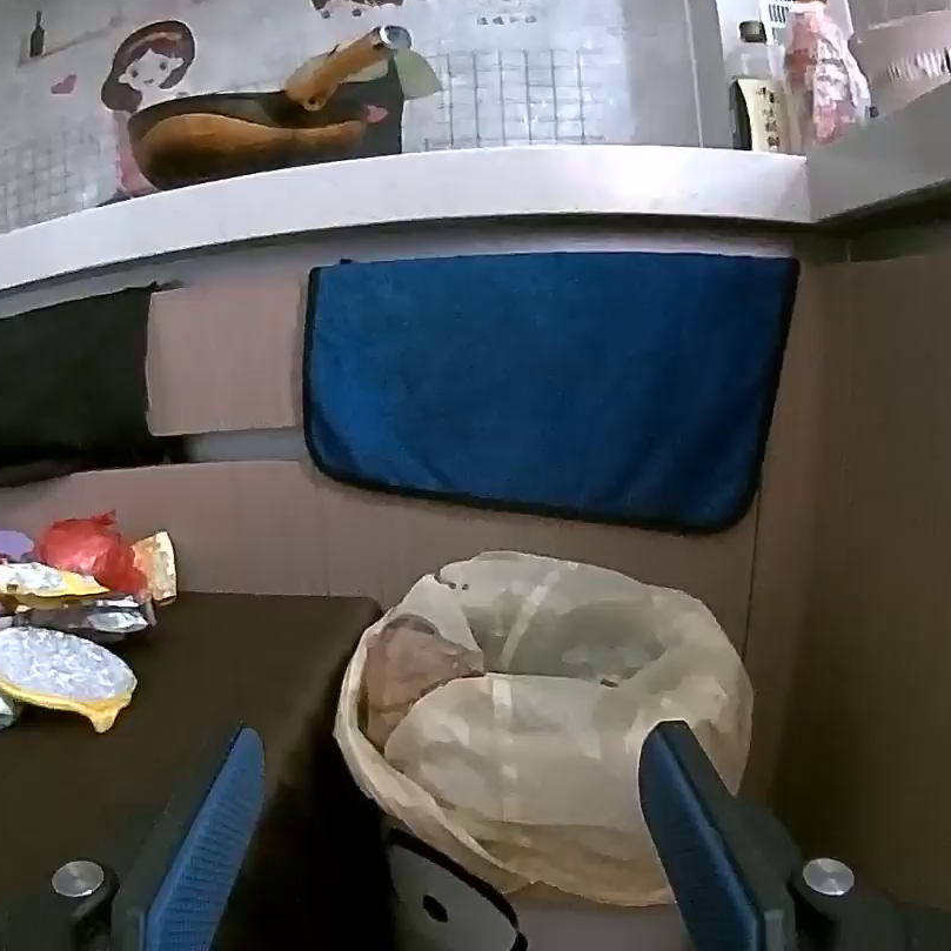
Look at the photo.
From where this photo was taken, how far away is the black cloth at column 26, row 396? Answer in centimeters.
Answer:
59.4 cm
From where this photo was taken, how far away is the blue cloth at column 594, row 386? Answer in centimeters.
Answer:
53.7 cm
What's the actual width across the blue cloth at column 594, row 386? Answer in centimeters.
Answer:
20.3 cm
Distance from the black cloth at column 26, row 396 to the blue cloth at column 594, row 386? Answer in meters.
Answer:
0.516 m
